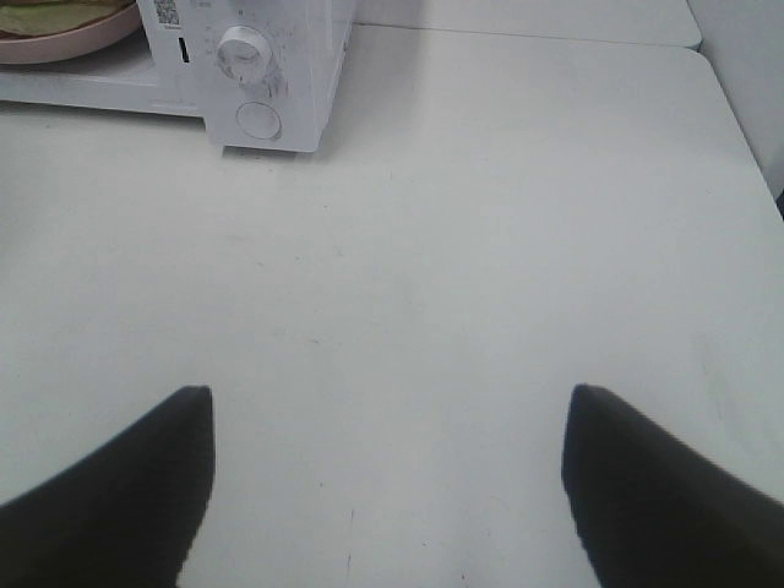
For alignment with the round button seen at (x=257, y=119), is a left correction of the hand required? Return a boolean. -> true
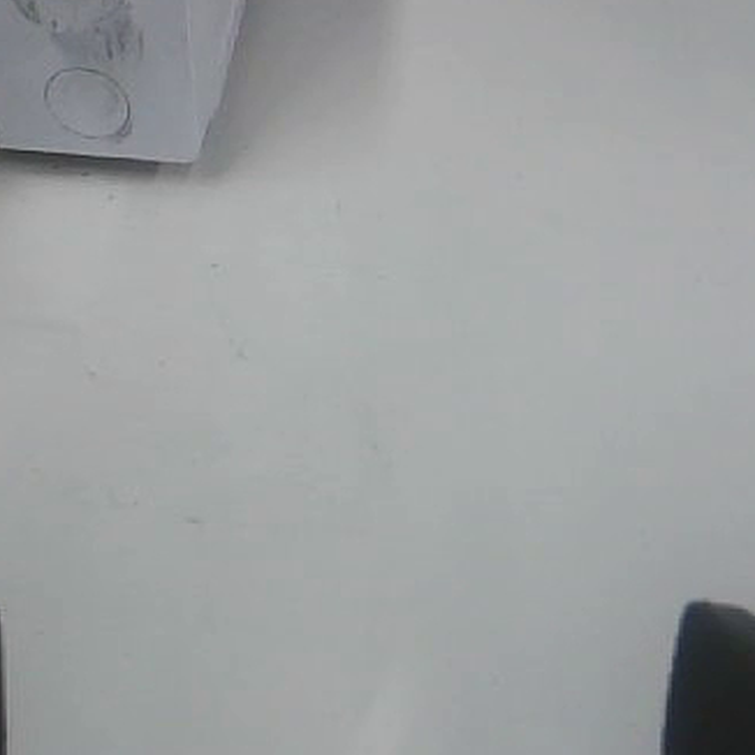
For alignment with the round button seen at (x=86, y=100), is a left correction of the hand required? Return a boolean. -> true
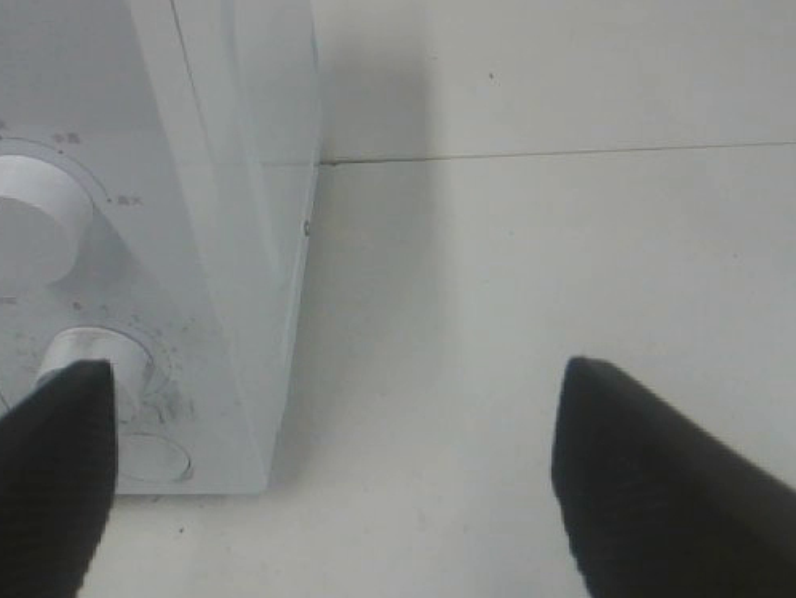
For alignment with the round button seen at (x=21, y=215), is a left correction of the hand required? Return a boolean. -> true
